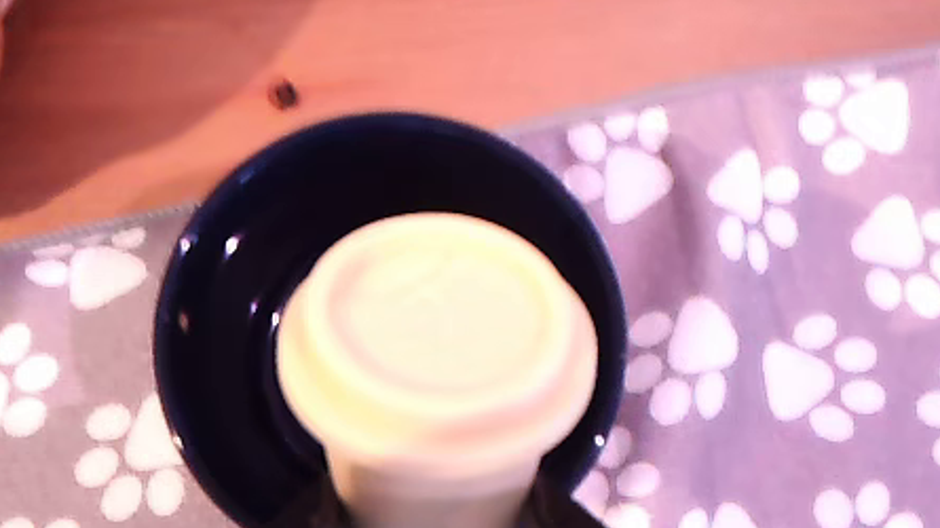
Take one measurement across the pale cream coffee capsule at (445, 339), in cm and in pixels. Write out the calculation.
Physical size: about 3.8 cm
Opposite edges: (349, 514), (506, 229)
Size in pixels = sqrt((506 - 349)^2 + (514 - 229)^2) = 325 px
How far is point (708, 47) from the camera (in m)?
0.275
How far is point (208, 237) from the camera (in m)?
0.183
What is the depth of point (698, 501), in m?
0.243
